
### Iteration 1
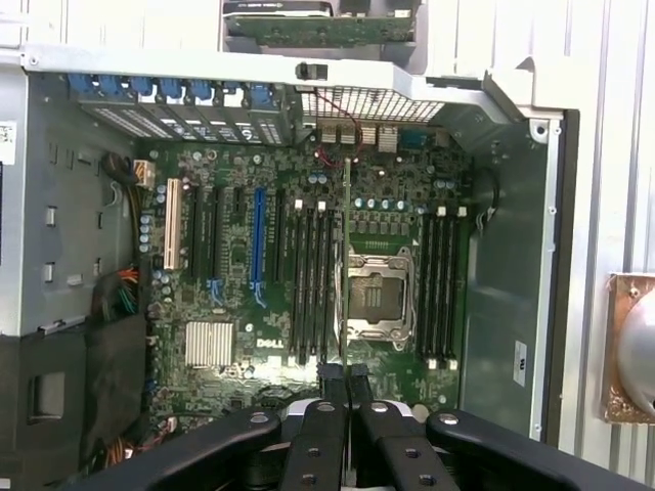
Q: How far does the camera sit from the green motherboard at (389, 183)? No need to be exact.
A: about 40 centimeters
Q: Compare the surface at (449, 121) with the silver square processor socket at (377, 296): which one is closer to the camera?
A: the surface at (449, 121)

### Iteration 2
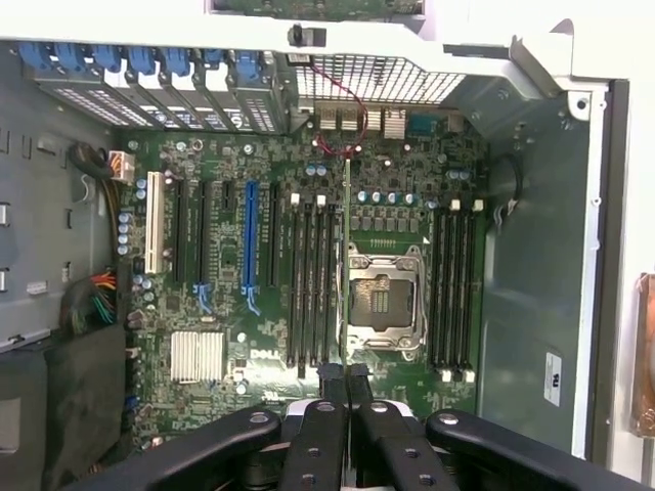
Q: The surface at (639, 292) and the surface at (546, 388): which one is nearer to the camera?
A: the surface at (546, 388)
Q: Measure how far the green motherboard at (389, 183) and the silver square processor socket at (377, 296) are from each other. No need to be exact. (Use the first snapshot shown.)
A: about 11 centimeters
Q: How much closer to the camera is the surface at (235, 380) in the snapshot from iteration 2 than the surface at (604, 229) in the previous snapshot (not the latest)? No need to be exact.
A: 7 centimeters
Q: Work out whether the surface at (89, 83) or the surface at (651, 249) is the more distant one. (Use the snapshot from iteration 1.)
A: the surface at (651, 249)
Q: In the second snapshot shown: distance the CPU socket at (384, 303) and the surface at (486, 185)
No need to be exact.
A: about 14 centimeters
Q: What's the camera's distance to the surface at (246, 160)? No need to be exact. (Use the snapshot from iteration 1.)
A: about 40 centimeters
